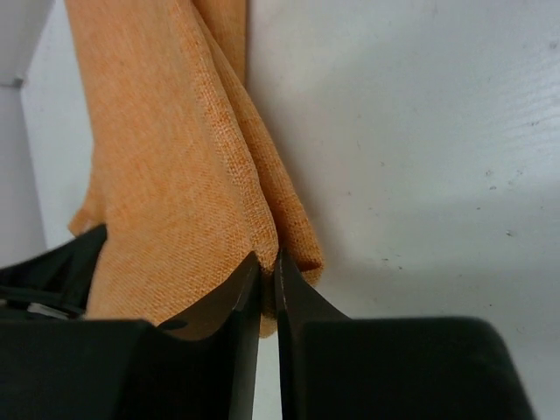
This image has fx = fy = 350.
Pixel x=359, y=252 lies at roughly 6.2 inches from the camera.
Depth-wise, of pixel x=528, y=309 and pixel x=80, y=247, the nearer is pixel x=528, y=309.
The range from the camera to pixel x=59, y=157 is 19.1 inches.
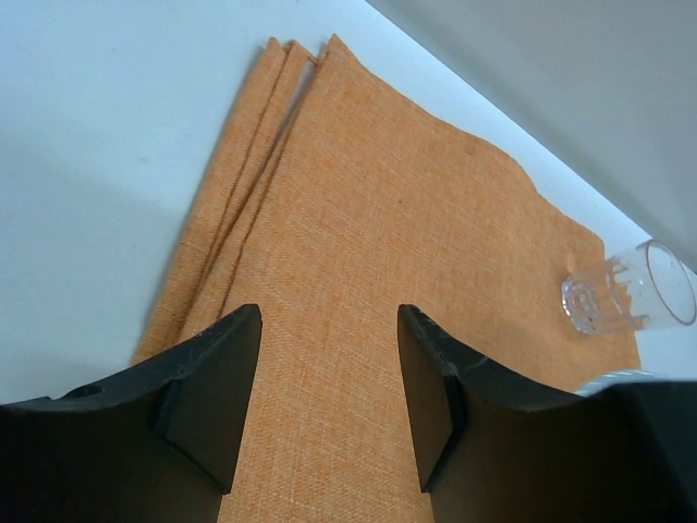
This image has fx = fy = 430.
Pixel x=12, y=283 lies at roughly 7.6 inches from the camera.
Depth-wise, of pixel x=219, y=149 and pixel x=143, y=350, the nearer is pixel x=143, y=350.
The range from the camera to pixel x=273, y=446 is 8.6 inches.
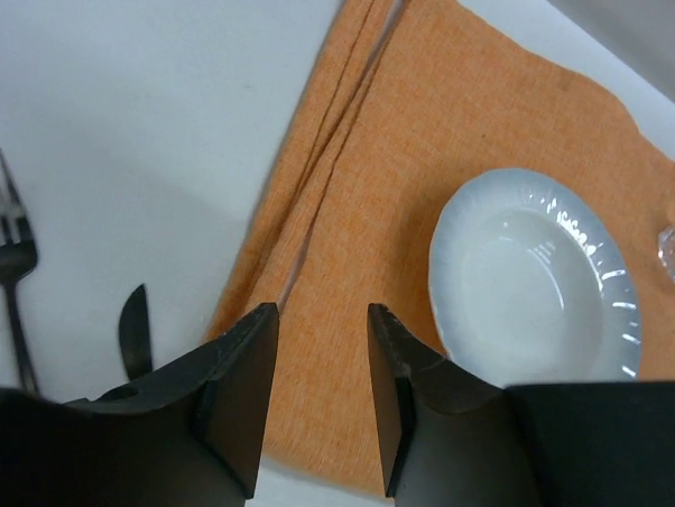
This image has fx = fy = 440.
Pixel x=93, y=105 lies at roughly 9.7 inches from the camera.
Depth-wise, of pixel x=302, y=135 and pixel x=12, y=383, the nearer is pixel x=12, y=383.
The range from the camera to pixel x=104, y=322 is 8.6 inches.
